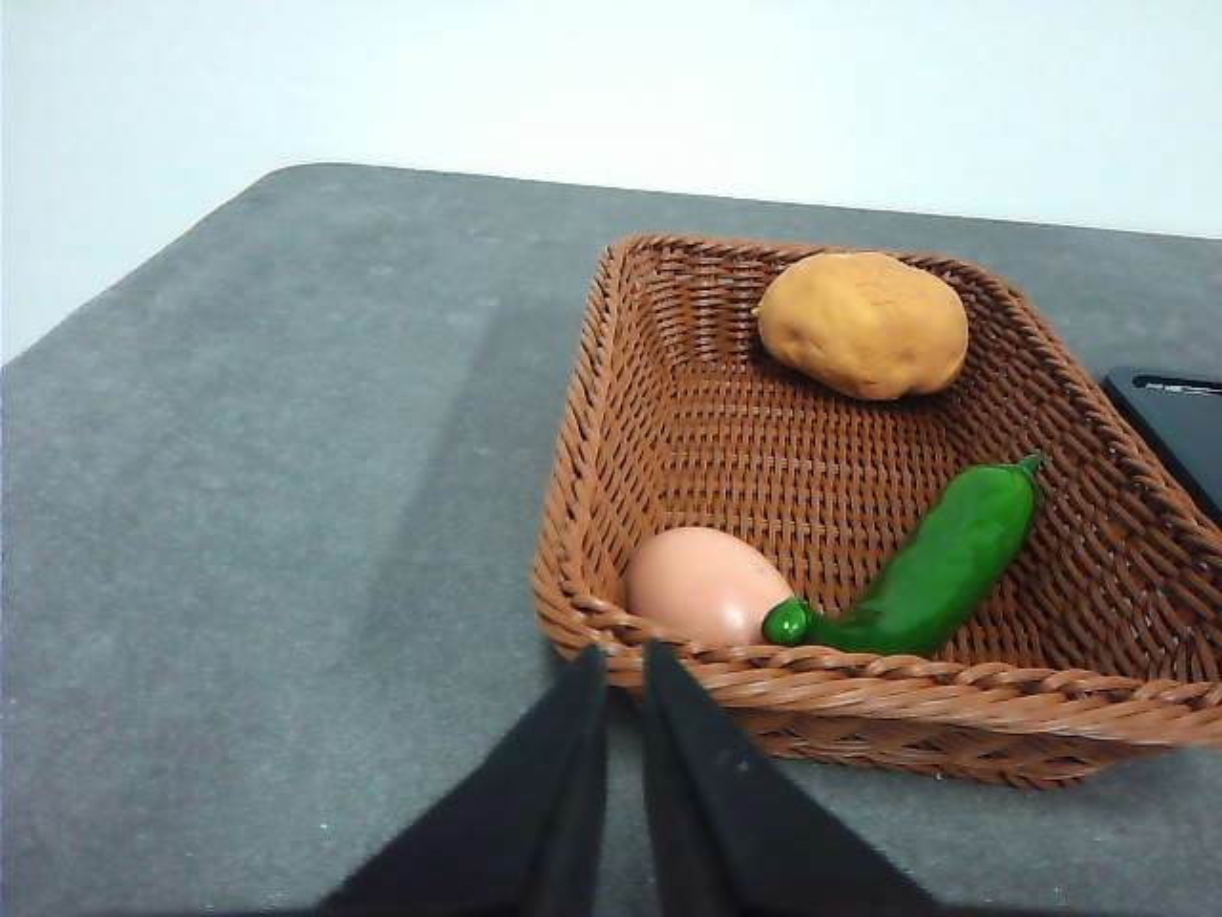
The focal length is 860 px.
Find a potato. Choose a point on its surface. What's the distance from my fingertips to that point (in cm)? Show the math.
Where the fingertips would meet: pixel (632, 667), depth ~ 12.3 cm
Potato: pixel (863, 323), depth ~ 37.2 cm
Forward = object depth - fingertip depth = 37.2 - 12.3 = 24.9 cm
Right of the fingertips ~ 10.1 cm
Down from the fingertips ~ -8.8 cm
Distance = sqrt(forward**2 + right**2 + down**2) = sqrt(24.9**2 + 10.1**2 + (-8.8)**2) = 28.3 cm
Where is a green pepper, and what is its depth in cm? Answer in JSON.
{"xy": [932, 564], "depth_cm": 27.3}
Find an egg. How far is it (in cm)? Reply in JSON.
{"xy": [705, 585], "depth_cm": 24.4}
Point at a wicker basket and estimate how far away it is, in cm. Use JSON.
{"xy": [652, 373], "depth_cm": 39.0}
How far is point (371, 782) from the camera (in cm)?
23.6
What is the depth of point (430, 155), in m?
0.706
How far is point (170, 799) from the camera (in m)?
0.227
